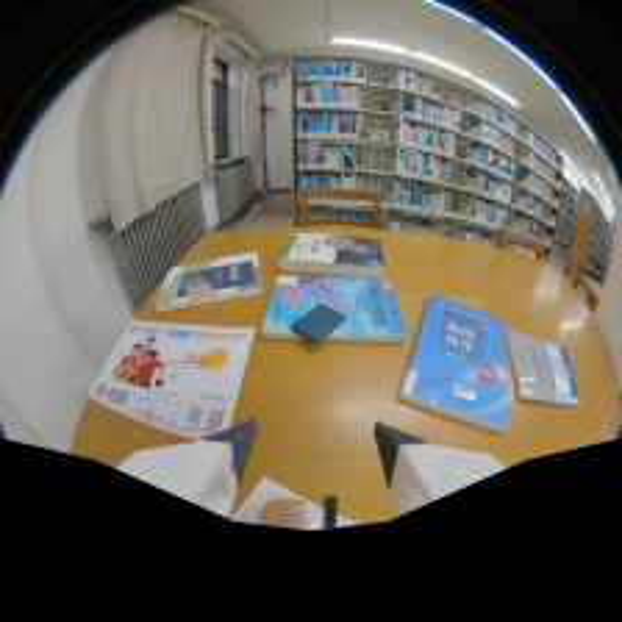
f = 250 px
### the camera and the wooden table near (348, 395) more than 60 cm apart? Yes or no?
no

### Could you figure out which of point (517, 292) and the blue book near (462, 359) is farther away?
point (517, 292)

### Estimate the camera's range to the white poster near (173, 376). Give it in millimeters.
approximately 346 mm

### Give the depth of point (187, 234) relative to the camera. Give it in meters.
approximately 1.835 m

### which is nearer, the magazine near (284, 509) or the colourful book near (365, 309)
the magazine

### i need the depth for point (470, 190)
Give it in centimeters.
approximately 186.2 cm

